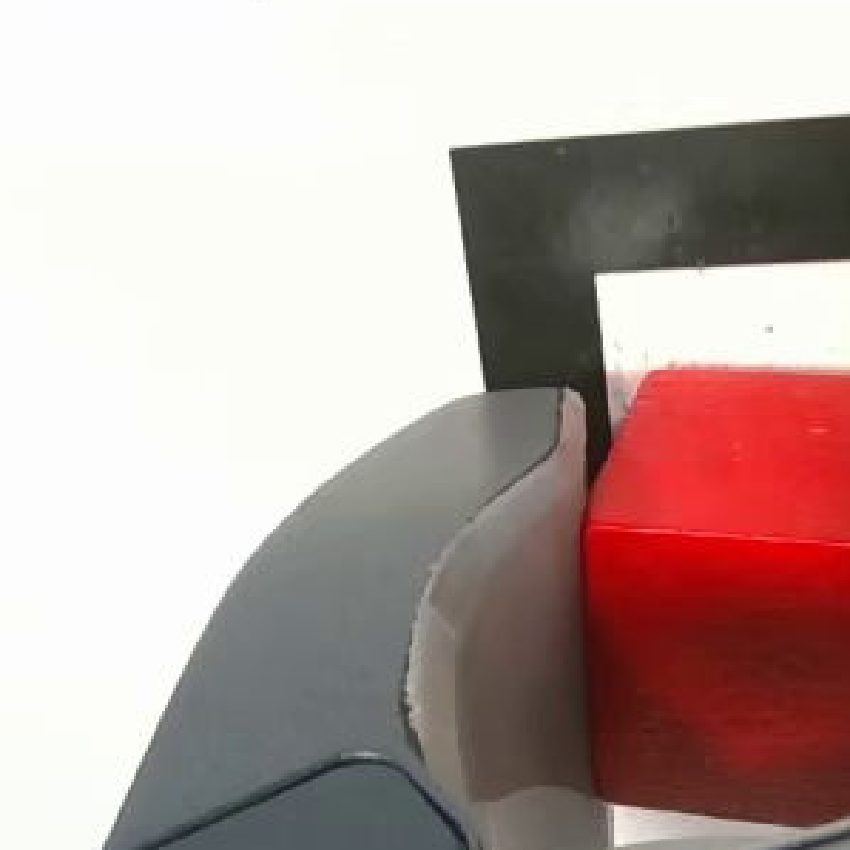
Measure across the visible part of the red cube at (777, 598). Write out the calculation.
Real size ≈ 5.7 cm
Endpoints: (771, 819), (785, 373)
Size in pixels = sqrt((785 - 771)^2 + (819 - 373)^2) = 446 px
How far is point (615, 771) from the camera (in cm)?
12.7
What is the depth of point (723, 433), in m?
0.133
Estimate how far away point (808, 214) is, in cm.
14.2
